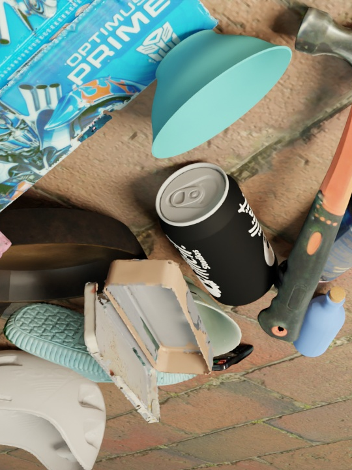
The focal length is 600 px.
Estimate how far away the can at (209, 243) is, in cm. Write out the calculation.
Opposite edges: (177, 169), (252, 302)
True size: about 14.8 cm
Size in pixels = sqrt((252 - 177)^2 + (302 - 169)^2) = 153 px
Distance from the camera = focal length * true size / size in pixels = 600 * 14.8 / 153 = 58.0 cm
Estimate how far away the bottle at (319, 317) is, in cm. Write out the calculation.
Opposite edges: (337, 286), (308, 357)
True size: about 9.2 cm
Size in pixels = sqrt((337 - 308)^2 + (357 - 286)^2) = 77 px
Distance from the camera = focal length * true size / size in pixels = 600 * 9.2 / 77 = 71.7 cm
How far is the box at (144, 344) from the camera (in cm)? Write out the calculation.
Opposite edges: (148, 260), (148, 422)
True size: about 17.3 cm
Size in pixels = 422 - 260 = 162 px
Distance from the camera = focal length * true size / size in pixels = 600 * 17.3 / 162 = 64.1 cm
